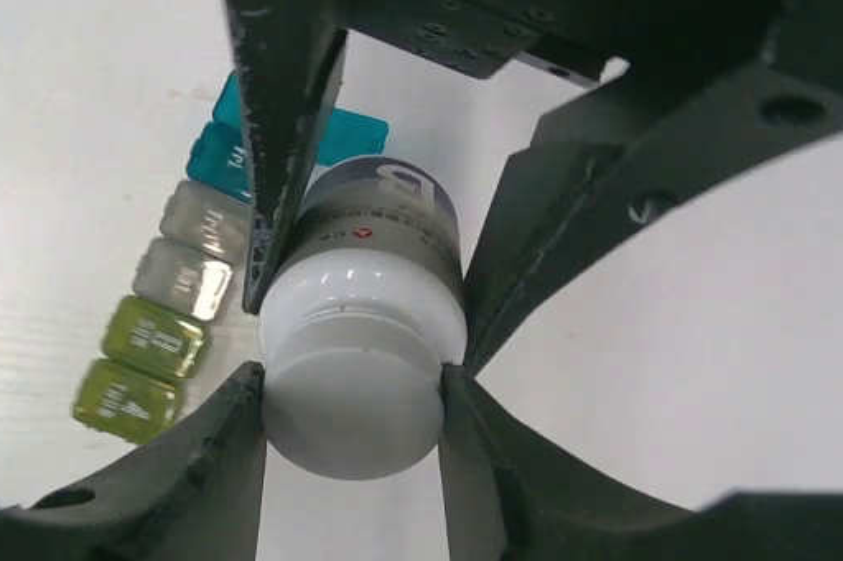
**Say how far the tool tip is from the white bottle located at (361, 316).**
About 2.4 centimeters

